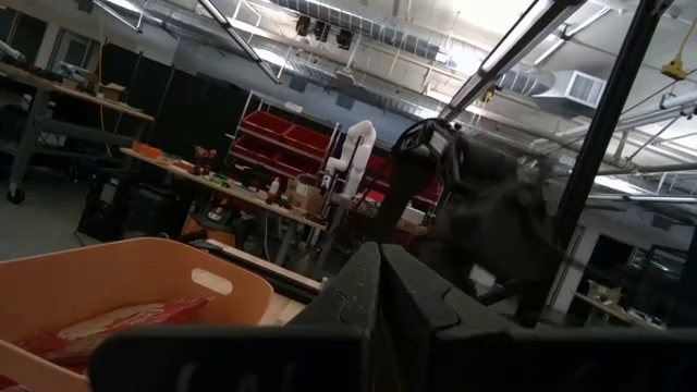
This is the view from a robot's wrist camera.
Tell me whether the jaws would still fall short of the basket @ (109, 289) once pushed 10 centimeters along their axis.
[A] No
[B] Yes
[B] Yes
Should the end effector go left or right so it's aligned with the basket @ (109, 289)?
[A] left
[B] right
[A] left
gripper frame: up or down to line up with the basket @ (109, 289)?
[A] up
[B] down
[B] down
